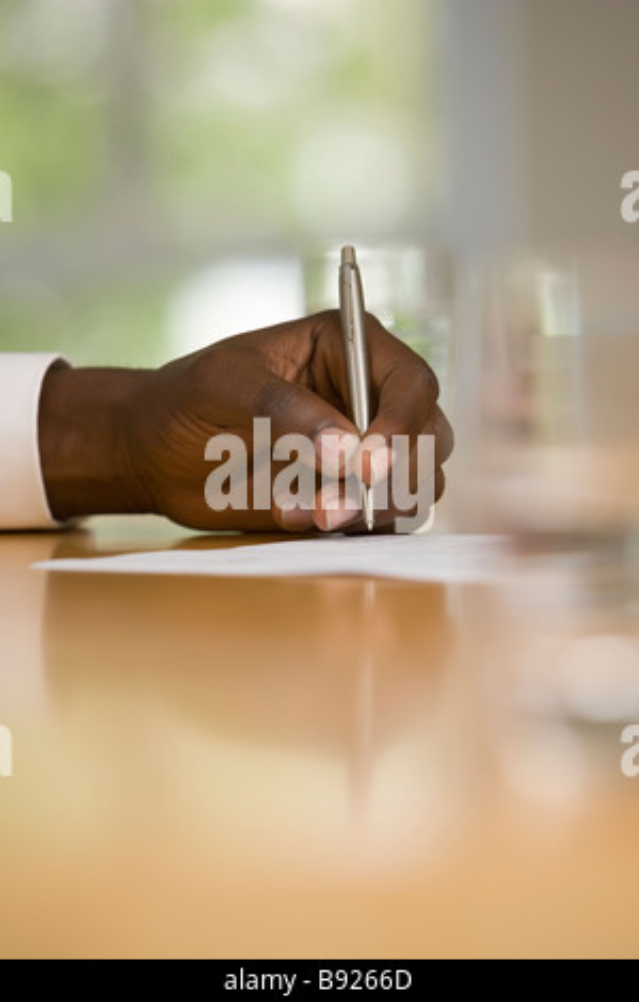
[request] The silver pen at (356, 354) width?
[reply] around 1.0 centimetres
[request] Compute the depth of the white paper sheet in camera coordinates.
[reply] around 88.5 centimetres
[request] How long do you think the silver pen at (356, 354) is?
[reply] around 13.7 centimetres
